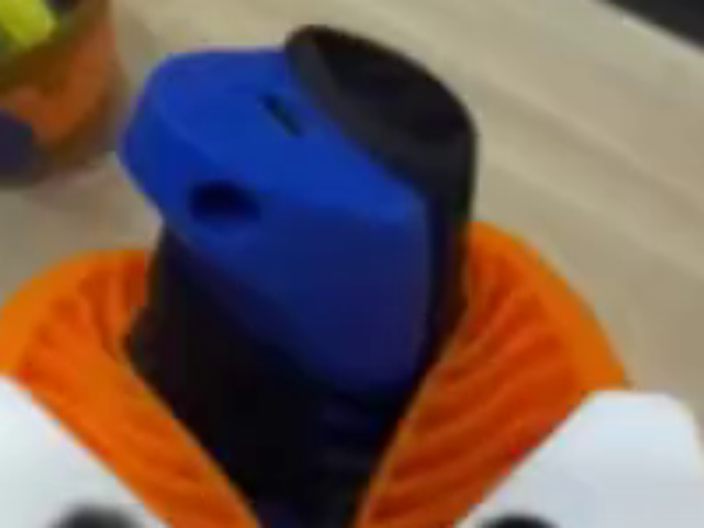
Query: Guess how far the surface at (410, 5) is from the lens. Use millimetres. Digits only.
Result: 731
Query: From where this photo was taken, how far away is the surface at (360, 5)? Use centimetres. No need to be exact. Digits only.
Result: 73
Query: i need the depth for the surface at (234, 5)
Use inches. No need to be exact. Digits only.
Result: 29
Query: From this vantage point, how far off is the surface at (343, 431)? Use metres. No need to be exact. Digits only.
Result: 0.17
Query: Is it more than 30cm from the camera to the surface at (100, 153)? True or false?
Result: True.
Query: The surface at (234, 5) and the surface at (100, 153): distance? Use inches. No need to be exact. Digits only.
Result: 5
